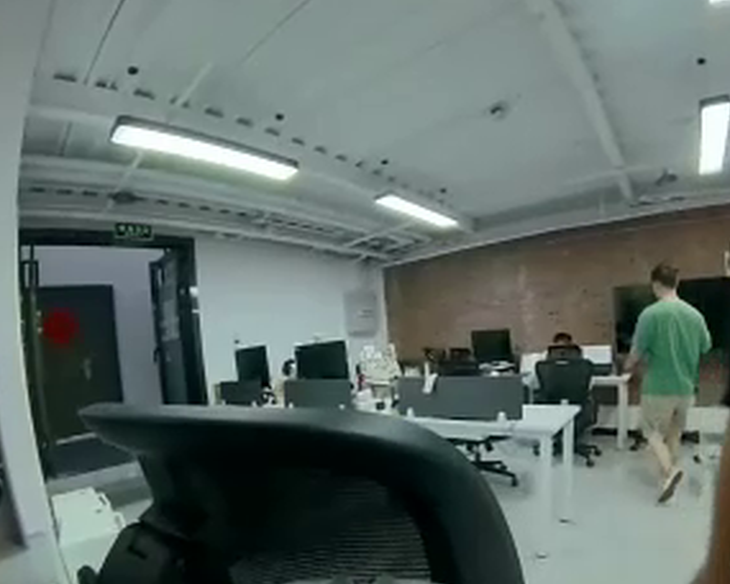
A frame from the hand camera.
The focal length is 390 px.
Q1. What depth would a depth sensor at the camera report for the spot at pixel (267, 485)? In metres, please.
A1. 0.17m

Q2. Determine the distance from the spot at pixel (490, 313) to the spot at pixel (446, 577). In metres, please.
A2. 5.35m

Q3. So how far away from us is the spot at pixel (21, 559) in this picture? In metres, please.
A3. 0.72m

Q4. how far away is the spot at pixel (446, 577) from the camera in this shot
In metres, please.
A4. 0.15m

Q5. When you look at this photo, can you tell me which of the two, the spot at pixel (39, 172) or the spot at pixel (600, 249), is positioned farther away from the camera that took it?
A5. The spot at pixel (600, 249)

